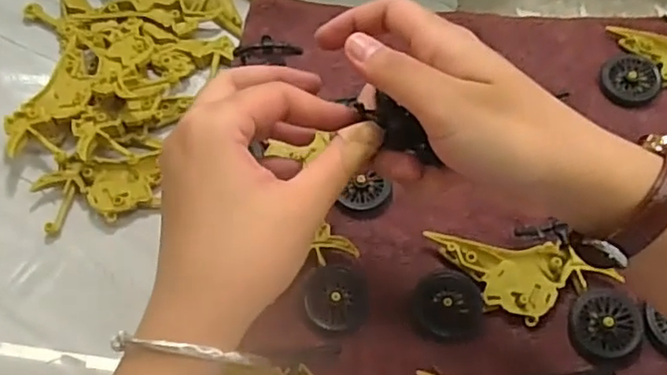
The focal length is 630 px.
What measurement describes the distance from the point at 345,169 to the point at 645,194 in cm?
11.2

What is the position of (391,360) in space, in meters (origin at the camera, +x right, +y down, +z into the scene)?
(0.031, 0.092, 0.335)

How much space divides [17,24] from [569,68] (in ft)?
1.334

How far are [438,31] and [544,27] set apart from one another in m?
0.217

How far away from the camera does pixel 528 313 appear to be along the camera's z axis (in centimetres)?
34.5

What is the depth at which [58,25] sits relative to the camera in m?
0.465

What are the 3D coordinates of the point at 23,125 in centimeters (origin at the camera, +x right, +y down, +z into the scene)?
(-20.1, -4.0, 40.8)

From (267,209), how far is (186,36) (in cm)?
25.9

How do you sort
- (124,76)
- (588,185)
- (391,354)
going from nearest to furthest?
(588,185) → (391,354) → (124,76)

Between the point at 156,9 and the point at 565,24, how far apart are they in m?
0.294

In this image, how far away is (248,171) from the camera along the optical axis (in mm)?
237

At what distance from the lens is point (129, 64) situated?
0.419m

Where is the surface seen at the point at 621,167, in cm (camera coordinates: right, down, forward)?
(10.6, -0.7, 23.1)

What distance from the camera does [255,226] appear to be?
232 mm

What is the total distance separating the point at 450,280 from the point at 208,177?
0.575 feet

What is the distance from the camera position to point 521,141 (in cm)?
23.3

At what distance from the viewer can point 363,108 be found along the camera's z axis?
287mm

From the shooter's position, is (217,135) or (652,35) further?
(652,35)

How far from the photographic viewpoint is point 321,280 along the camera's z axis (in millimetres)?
355

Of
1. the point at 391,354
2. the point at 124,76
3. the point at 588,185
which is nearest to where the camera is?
the point at 588,185

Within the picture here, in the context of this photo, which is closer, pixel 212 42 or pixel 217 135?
pixel 217 135

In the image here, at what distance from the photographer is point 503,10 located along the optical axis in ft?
1.521

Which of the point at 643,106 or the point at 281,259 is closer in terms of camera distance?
the point at 281,259
